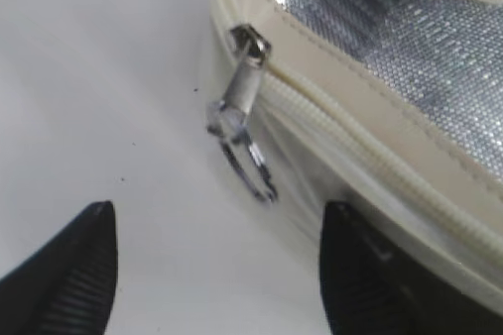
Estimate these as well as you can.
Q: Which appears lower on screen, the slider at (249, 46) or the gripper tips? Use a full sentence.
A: In the photo, the gripper tips appear lower than the slider at (249, 46).
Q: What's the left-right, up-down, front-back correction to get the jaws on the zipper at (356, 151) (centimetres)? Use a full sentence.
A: Seen from the gripper's frame, the fingertips reach the zipper at (356, 151) by moving 2.9 cm right, 3.0 cm up and 0.7 cm back.
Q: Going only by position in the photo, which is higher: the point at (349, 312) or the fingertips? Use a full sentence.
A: The fingertips are higher in the photo.
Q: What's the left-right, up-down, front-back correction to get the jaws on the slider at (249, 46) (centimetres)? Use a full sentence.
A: Seen from the gripper's frame, the fingertips reach the slider at (249, 46) by moving 0.7 cm right, 4.8 cm up and 1.1 cm forward.
